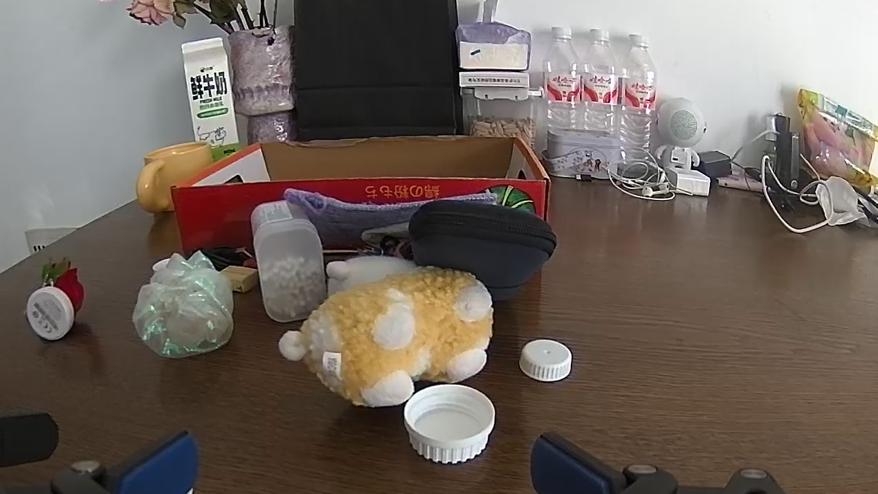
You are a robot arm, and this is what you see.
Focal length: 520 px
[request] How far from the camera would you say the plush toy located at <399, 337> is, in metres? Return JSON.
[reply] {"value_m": 0.223}
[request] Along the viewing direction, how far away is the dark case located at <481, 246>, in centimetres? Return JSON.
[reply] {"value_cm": 23.7}
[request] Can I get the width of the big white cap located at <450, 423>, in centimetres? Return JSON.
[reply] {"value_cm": 4.0}
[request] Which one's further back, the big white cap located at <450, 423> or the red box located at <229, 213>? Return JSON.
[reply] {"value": "red box"}
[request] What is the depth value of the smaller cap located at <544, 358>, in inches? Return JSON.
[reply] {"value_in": 10.7}
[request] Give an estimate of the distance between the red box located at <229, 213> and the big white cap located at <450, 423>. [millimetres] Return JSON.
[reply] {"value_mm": 294}
